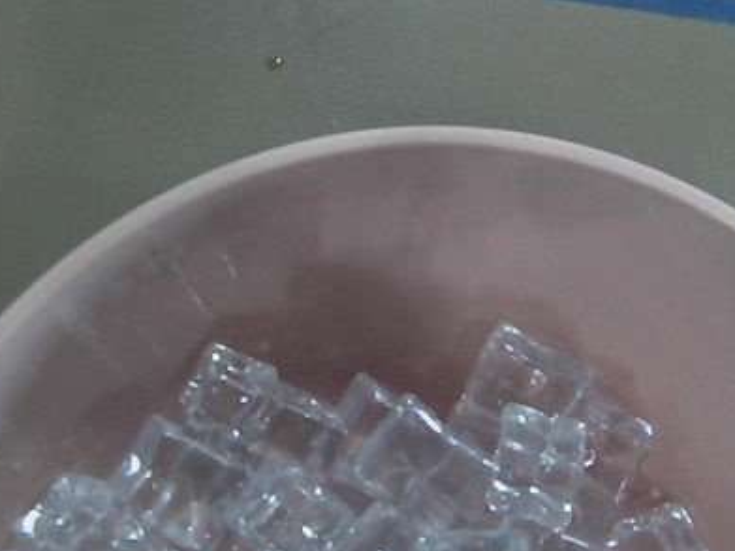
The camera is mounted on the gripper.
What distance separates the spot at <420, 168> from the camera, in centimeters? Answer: Somewhere near 16.4 cm.
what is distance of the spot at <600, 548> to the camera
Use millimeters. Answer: Roughly 213 mm from the viewpoint.
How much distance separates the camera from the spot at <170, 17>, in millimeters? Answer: Looks like 254 mm.
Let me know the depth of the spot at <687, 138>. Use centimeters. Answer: About 27.1 cm from the camera.
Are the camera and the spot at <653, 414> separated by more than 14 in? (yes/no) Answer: No
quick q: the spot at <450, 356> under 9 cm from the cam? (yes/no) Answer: No
